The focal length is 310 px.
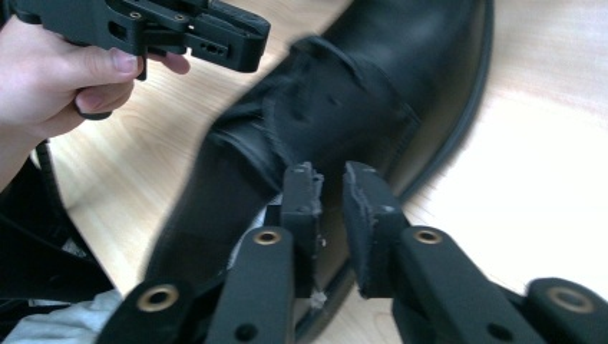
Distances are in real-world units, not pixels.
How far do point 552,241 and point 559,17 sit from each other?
0.131 metres

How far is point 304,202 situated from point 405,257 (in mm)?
27

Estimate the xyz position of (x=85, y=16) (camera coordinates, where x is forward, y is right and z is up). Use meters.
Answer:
(0.151, -0.106, 0.076)

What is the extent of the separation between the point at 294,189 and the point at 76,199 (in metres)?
0.379

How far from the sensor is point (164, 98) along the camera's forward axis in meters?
0.339

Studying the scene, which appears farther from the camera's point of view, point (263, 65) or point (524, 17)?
point (263, 65)

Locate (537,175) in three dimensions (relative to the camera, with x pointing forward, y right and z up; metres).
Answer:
(0.163, 0.123, -0.002)

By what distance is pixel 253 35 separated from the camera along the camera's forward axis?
18.2cm

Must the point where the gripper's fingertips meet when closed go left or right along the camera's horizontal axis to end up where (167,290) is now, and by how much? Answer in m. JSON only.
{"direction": "left", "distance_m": 0.035}

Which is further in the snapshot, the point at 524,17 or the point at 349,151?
the point at 524,17

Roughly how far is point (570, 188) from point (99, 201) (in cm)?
40.0

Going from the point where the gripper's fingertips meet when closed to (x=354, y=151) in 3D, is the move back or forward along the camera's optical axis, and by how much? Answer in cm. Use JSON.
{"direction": "forward", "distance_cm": 2.2}

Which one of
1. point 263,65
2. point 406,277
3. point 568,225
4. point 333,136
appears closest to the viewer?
point 406,277

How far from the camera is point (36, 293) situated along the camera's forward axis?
1.375 feet

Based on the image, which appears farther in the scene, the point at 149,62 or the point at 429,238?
the point at 149,62

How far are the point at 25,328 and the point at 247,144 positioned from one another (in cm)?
38.2

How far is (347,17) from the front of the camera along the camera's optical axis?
17.0cm

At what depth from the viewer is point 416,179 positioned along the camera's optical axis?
184mm

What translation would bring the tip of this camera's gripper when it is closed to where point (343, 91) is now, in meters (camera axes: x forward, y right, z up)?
(0.028, 0.009, 0.043)

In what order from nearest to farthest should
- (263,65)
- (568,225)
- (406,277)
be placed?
(406,277) → (568,225) → (263,65)

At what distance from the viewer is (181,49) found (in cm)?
17.6

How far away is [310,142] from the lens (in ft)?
0.381

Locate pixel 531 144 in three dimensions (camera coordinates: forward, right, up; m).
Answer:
(0.169, 0.124, 0.015)

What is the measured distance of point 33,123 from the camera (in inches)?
7.94

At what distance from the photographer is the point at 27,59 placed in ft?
0.573

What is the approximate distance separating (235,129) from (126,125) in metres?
0.285

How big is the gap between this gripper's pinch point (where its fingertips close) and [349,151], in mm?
26
